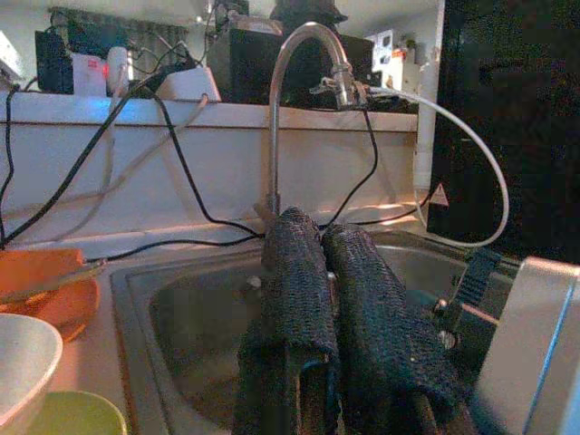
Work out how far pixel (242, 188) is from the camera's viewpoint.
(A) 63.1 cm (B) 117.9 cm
A
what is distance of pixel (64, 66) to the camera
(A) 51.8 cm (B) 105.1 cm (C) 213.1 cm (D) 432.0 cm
A
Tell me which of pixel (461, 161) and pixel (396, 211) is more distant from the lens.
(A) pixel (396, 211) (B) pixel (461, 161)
A
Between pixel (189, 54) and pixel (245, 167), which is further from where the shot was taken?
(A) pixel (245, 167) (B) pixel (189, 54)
A
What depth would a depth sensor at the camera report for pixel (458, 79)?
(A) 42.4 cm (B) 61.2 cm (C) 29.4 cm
B
